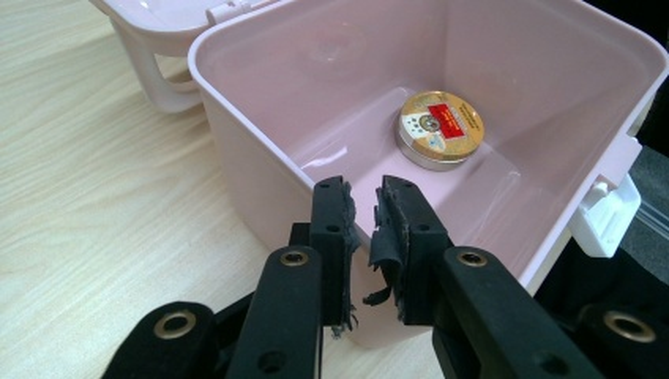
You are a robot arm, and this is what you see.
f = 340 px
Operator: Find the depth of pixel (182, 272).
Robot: 0.219m or so.
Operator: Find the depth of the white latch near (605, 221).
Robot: 0.152m or so.
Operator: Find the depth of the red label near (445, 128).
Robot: 0.278m or so.
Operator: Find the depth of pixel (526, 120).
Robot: 0.269m or so.
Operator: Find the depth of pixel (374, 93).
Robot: 0.309m or so.
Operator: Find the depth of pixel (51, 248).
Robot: 0.216m or so.
